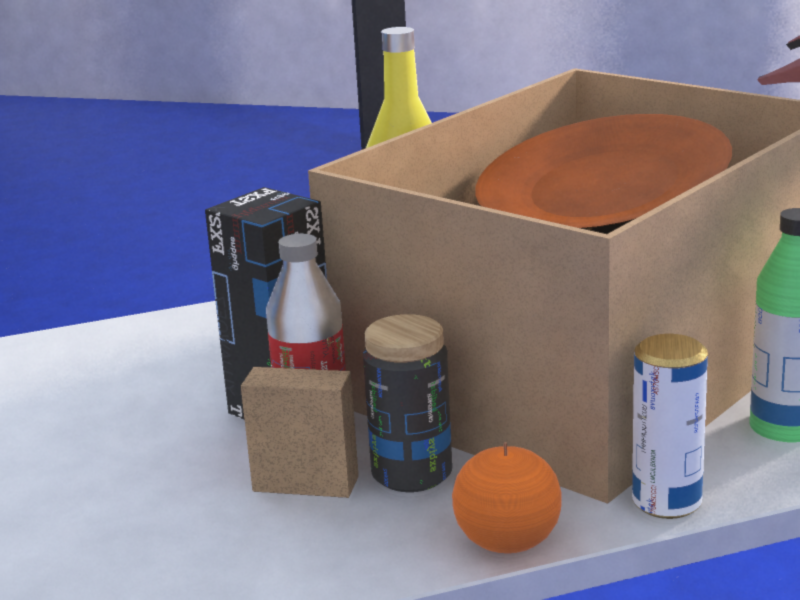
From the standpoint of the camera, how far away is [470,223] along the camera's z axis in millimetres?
1072

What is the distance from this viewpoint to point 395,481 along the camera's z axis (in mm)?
1099

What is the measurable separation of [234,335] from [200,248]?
7.952 feet

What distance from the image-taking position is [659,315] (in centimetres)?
107.2

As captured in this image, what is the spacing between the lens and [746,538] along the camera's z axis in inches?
41.47

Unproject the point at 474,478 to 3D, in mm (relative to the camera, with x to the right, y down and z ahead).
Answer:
(54, 128, 996)

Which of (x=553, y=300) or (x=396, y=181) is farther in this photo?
(x=396, y=181)

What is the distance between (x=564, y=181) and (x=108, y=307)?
84.49 inches

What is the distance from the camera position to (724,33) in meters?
4.267

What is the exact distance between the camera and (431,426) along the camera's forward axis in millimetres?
1083

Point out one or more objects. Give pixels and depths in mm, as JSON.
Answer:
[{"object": "jar", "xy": [407, 402], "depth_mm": 1068}, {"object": "can", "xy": [669, 425], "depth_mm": 1016}]

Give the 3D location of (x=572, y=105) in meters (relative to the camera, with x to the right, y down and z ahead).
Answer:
(0.180, -0.203, 1.449)

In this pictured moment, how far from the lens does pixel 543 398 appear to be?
42.64 inches

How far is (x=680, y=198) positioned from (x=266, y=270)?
1.114 feet

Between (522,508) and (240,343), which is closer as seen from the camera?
(522,508)

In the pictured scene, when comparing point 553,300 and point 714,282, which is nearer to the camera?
point 553,300

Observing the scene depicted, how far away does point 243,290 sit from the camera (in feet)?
3.849

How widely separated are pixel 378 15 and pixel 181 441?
118.16 inches
